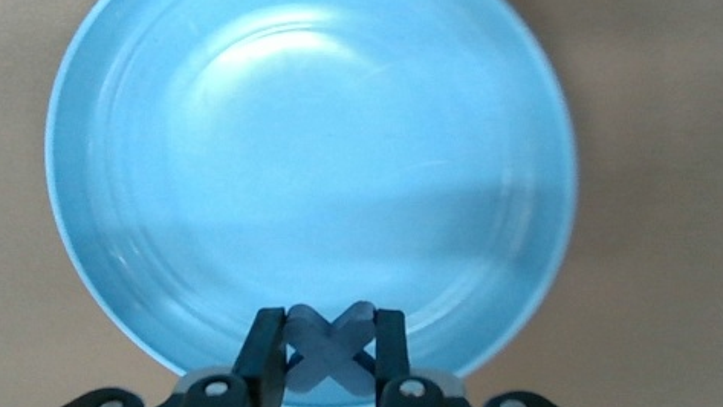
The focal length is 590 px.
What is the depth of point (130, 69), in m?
0.231
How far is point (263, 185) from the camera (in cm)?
24.6
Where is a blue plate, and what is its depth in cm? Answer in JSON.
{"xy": [304, 112], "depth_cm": 23.6}
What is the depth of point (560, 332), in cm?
26.1
